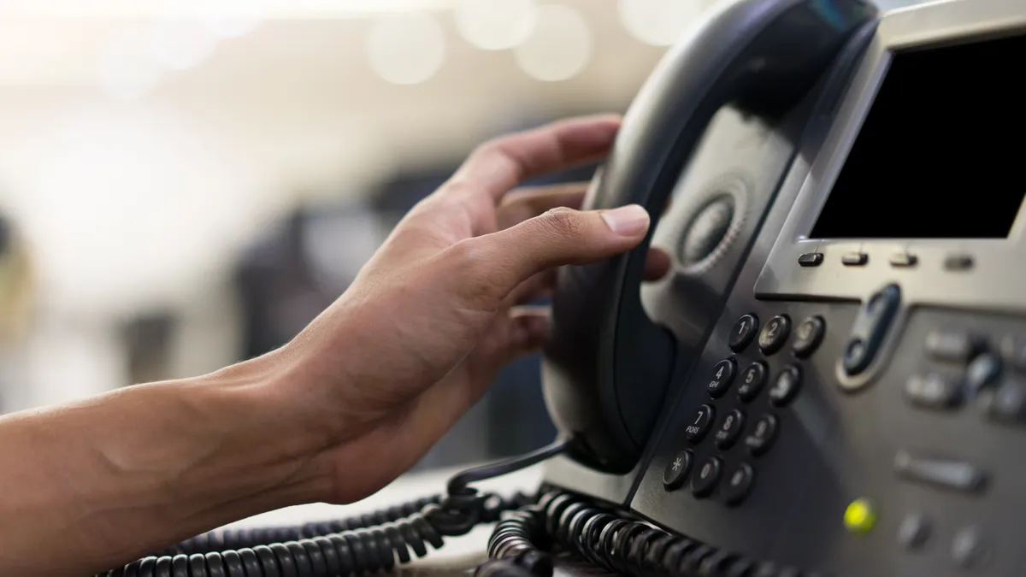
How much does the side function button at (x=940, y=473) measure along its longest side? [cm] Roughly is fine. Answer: 3cm.
